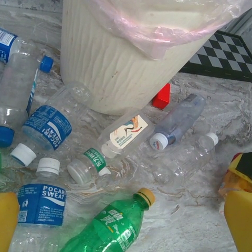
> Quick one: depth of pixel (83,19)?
26.4 centimetres
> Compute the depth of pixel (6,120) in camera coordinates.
29.7 centimetres
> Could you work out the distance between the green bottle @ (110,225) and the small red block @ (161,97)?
29.4 centimetres
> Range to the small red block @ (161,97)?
46.3 centimetres
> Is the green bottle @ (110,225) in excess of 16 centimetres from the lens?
Yes
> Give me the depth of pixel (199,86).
58.2 centimetres
